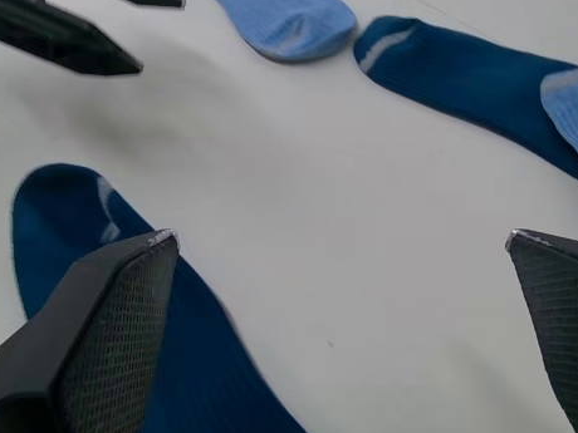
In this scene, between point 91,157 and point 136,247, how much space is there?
20.9 cm

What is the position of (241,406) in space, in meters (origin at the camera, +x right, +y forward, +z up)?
(-0.017, 0.181, -0.069)

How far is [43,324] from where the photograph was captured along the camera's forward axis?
6.6cm

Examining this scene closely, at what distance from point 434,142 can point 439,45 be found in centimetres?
8.0

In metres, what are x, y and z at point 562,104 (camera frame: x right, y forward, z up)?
(0.146, 0.253, 0.060)

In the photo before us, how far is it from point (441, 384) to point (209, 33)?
0.920 feet

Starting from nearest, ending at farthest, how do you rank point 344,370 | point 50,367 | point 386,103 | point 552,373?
1. point 50,367
2. point 552,373
3. point 344,370
4. point 386,103

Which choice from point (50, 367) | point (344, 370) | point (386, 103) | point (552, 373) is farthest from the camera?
point (386, 103)

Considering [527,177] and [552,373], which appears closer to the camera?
[552,373]

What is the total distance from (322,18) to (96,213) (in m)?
0.20

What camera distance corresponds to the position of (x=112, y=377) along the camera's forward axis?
7.1 centimetres

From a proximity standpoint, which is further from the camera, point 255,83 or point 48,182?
point 255,83

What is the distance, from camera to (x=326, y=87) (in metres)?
0.30

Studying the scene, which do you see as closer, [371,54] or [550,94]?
[550,94]

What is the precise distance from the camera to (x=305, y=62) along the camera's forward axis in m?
0.32

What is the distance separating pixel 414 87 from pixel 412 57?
0.082 ft

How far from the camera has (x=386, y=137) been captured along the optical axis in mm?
270

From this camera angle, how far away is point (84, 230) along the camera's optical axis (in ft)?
0.77

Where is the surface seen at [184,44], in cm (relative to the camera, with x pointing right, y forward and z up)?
(-7.4, 34.1, 12.1)

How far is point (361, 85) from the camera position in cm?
30.0

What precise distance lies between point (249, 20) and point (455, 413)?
0.29m

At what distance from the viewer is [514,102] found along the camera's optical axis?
10.74 inches

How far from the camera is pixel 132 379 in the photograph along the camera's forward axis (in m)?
0.08
